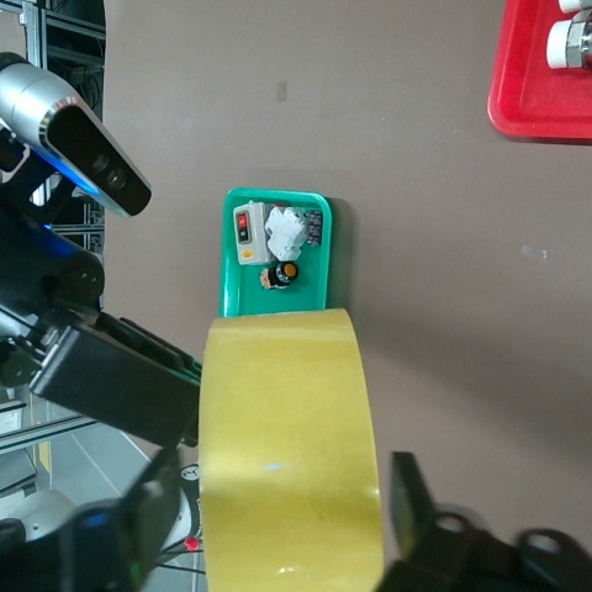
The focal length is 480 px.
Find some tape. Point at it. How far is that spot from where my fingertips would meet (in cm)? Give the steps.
Where the fingertips would meet: at (288, 471), depth ≈ 16.4 cm
Tape: at (290, 486), depth ≈ 12.7 cm
Forward = object depth − fingertip depth = 12.7 − 16.4 = -3.7 cm
Right of the fingertips ≈ 0.3 cm
Down from the fingertips ≈ -0.9 cm
Total distance = √(forward² + right² + down²) = √((-3.7)² + 0.3² + (-0.9)²) = 3.8 cm
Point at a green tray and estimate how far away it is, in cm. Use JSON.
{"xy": [244, 296], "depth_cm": 88.4}
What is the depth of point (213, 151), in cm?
92.7
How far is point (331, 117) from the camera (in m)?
0.712
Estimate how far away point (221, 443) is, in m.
0.129
